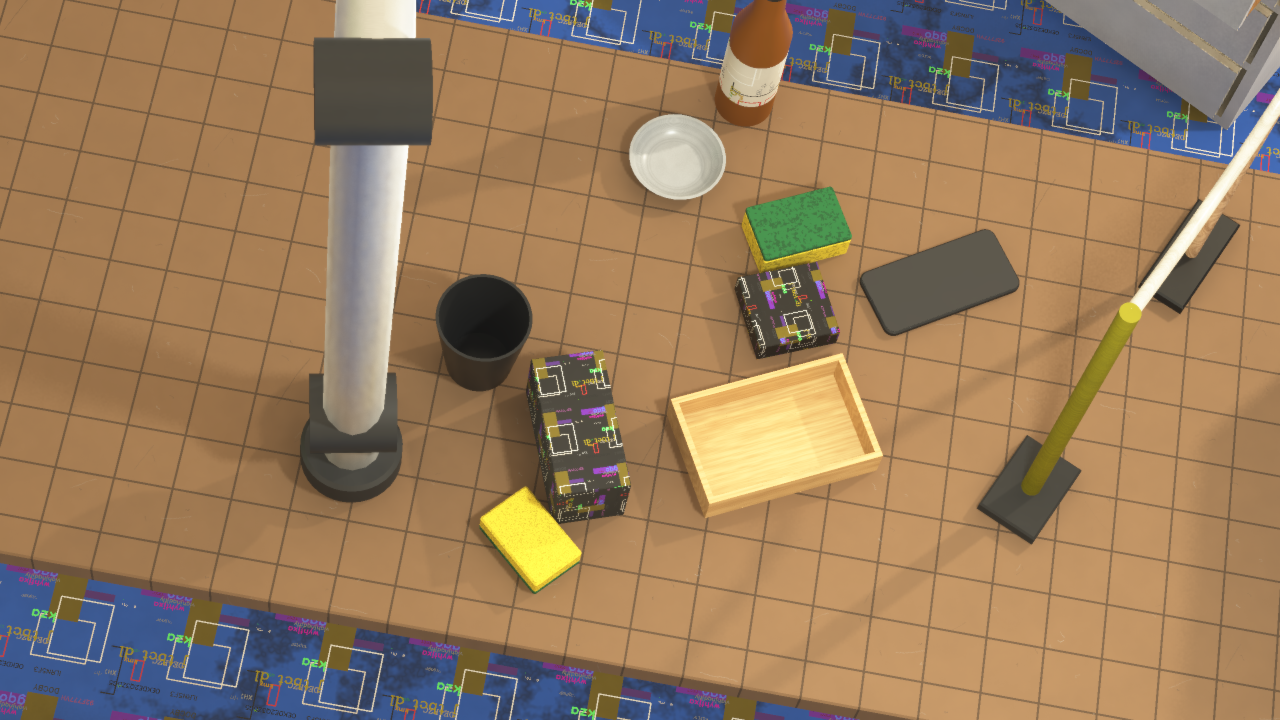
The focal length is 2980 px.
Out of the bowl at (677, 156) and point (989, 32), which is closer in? bowl at (677, 156)
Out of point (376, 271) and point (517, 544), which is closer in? point (376, 271)
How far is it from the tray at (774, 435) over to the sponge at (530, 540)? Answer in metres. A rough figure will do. 0.3
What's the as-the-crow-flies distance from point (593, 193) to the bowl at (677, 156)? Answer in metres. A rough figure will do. 0.1
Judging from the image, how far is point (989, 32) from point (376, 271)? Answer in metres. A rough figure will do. 2.0
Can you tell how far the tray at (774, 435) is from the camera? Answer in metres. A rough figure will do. 2.9
